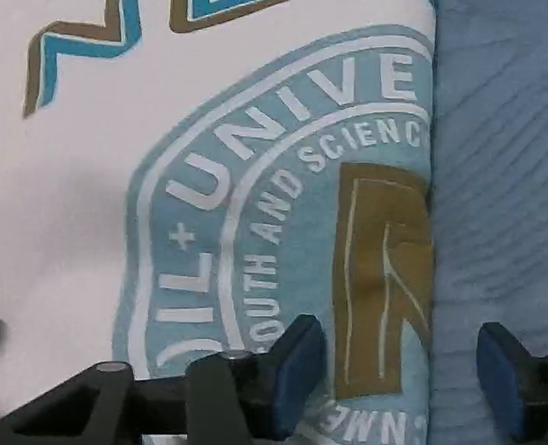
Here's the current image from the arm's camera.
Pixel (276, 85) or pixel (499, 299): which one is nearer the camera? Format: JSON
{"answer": "pixel (499, 299)"}
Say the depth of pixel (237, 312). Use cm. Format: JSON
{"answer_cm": 14.4}
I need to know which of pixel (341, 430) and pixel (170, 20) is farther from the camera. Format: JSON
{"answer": "pixel (170, 20)"}
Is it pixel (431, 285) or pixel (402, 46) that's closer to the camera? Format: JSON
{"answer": "pixel (431, 285)"}
